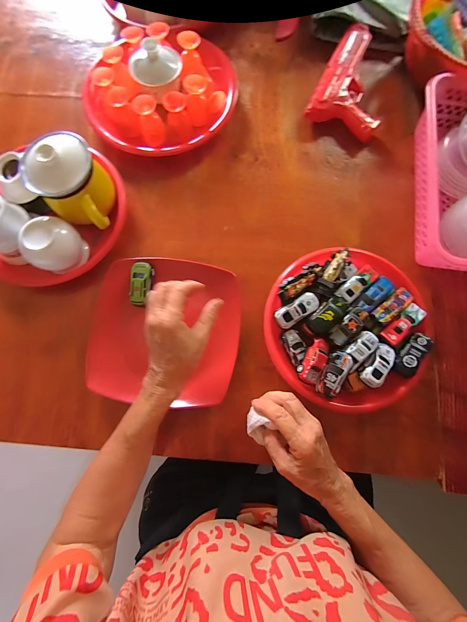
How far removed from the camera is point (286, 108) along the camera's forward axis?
0.469 m

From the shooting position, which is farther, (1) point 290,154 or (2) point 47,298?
(1) point 290,154

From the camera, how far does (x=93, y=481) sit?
269mm

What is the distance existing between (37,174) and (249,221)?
0.293 metres

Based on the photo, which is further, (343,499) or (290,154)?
(290,154)

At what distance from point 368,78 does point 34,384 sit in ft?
2.564

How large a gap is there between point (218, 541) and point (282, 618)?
9.5 cm

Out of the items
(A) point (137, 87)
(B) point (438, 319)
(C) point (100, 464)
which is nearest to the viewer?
(C) point (100, 464)

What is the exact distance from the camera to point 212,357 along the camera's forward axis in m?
0.361

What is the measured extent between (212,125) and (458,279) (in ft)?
1.577

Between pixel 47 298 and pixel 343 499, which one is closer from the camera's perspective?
pixel 343 499

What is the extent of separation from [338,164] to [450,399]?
0.407m

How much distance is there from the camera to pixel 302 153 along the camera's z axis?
0.451 metres

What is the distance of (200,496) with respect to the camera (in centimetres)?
42.4

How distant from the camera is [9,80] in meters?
0.489

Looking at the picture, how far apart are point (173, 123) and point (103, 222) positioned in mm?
210

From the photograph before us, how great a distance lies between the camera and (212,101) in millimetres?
444

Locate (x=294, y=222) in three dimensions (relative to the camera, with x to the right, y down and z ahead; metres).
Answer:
(0.100, -0.146, 0.427)

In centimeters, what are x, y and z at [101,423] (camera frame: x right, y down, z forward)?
(-18.6, 15.8, 36.6)

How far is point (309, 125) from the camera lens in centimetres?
46.2

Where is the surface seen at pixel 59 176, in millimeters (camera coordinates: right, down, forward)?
(-221, -171, 331)

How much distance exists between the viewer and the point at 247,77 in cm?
48.1

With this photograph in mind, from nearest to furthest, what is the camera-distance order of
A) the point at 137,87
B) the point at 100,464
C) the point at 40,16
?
the point at 100,464
the point at 137,87
the point at 40,16
